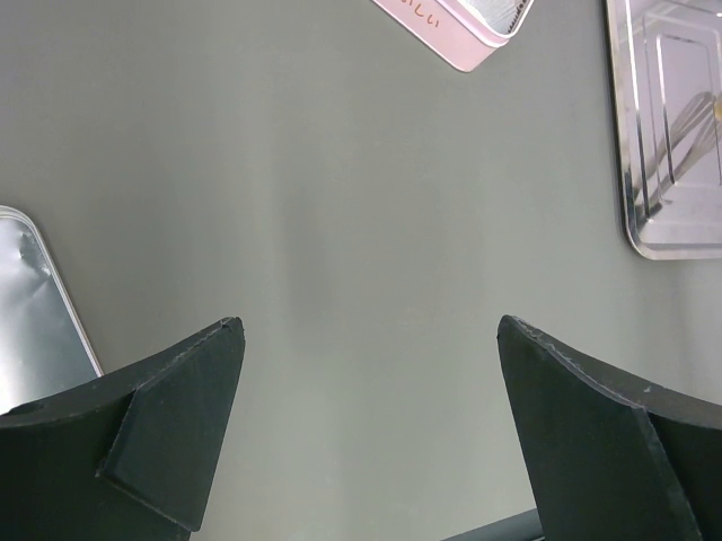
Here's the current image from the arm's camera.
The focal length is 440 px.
Q: lateral offset of the shiny tray at (46, 352) from the end effector's fingertips.
[1] left: 20.1 centimeters
[2] right: 20.1 centimeters
Answer: 1
What advance is still needed to bring the fingertips level with the shiny tray at (46, 352)?
[1] 9.5 centimeters
[2] 5.3 centimeters
Answer: 2
